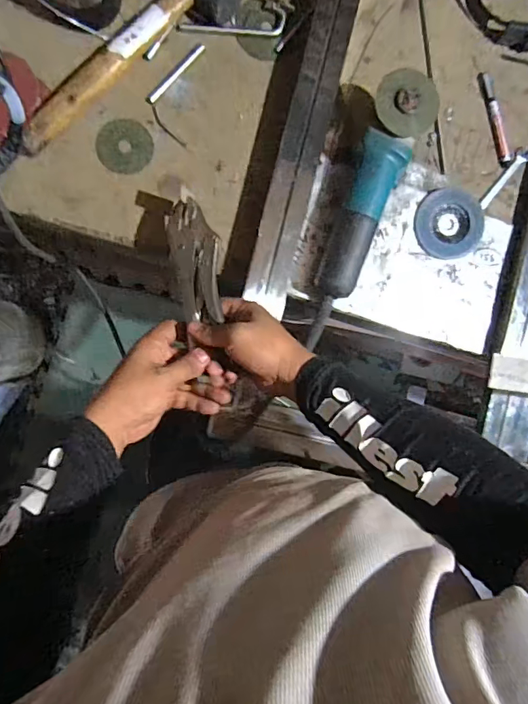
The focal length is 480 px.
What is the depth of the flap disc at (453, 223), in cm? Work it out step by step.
Edge pixels: (448, 187), (448, 260)
Real size ≈ 10.2 cm
Size in pixels = 260 − 187 = 73 px
Distance = focal length × real size / size in pixels = 480 × 10.2 / 73 = 67.1 cm
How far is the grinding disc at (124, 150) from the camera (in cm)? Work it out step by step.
Edge pixels: (95, 147), (154, 147)
Real size ≈ 7.7 cm
Size in pixels = 154 − 95 = 59 px
Distance = focal length × real size / size in pixels = 480 × 7.7 / 59 = 62.6 cm
